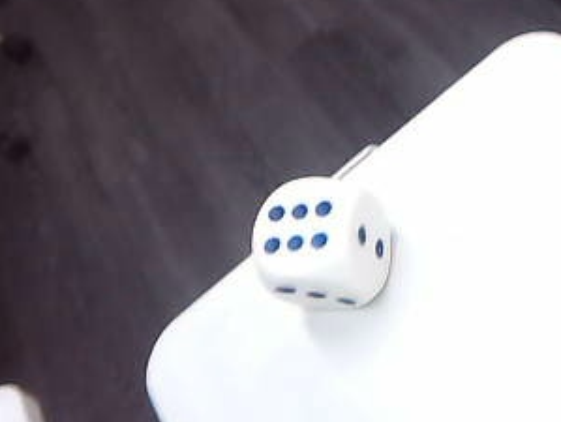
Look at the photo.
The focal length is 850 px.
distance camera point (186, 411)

71.8 cm.

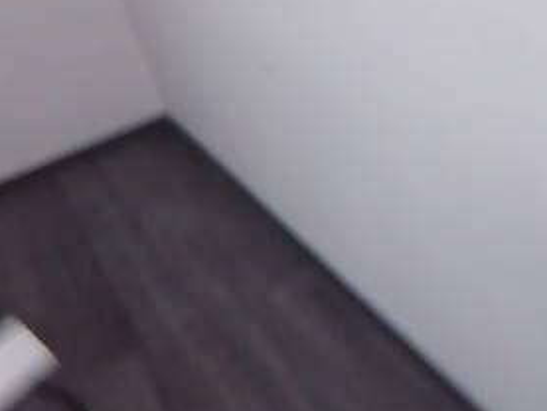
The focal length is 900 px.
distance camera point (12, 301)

299.4 cm.

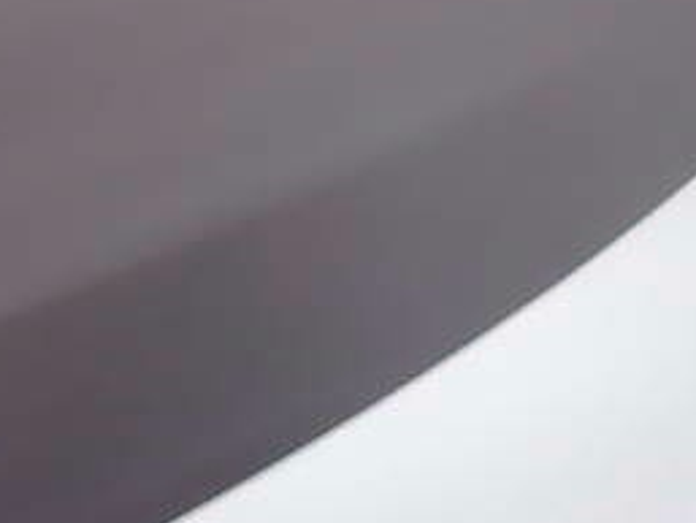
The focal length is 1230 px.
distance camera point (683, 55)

115.8 cm.

